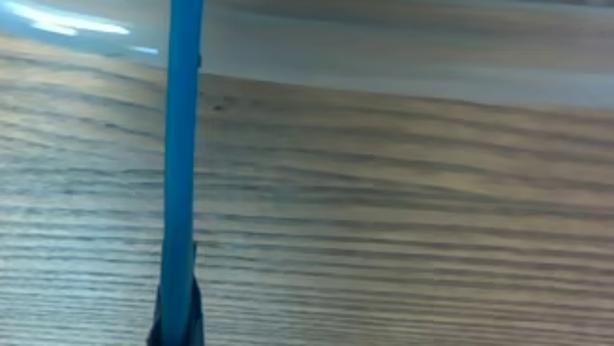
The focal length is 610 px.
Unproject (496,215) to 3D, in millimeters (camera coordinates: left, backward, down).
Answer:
(-49, -176, 12)

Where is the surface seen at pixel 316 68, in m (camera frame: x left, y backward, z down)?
(-0.002, -0.150, -0.025)

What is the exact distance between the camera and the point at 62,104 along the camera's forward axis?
14.6 centimetres

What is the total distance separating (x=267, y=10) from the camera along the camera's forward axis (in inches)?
5.60

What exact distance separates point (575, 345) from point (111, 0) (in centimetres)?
16.8

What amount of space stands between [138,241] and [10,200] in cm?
3.7

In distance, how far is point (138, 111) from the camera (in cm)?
15.0

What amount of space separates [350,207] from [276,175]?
22 millimetres

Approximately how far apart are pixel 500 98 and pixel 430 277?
55mm

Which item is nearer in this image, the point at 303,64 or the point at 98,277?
the point at 303,64

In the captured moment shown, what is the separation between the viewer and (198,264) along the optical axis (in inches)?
6.81

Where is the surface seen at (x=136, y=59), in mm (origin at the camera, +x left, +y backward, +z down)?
(41, -143, -28)

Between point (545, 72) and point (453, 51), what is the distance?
0.075 feet

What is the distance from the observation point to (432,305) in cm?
18.8

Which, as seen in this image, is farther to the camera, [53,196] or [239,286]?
[239,286]

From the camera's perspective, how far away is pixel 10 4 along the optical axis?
0.437 feet

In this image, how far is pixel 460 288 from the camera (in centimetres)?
18.6

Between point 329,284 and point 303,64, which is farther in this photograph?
point 329,284

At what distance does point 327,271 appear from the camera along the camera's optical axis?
0.179 meters

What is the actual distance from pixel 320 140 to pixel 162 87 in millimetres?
42

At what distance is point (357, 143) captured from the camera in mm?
161
